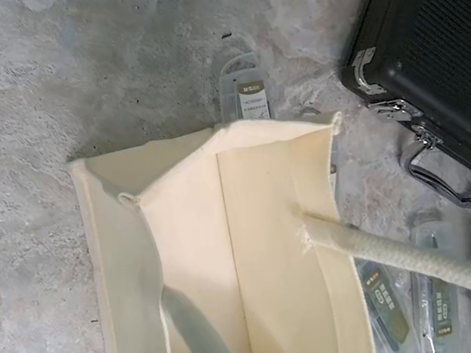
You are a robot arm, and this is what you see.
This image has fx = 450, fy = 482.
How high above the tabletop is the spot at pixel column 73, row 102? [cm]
~0.0 cm.
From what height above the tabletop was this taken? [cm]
~34.8 cm.
